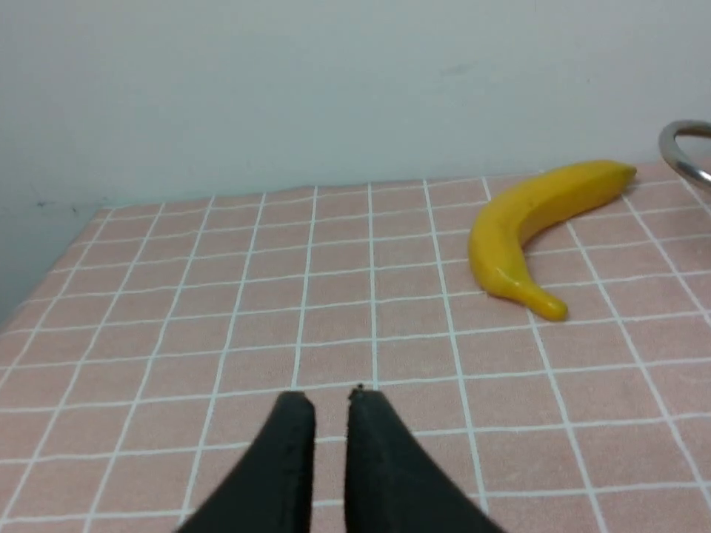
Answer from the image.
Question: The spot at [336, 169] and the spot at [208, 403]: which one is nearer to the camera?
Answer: The spot at [208, 403]

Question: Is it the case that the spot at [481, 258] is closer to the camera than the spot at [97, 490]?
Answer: No

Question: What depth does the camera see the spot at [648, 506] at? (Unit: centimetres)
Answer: 28.7 centimeters

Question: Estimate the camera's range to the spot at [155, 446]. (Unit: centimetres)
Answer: 33.5 centimeters

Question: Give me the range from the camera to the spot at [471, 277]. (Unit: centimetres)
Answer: 44.0 centimeters

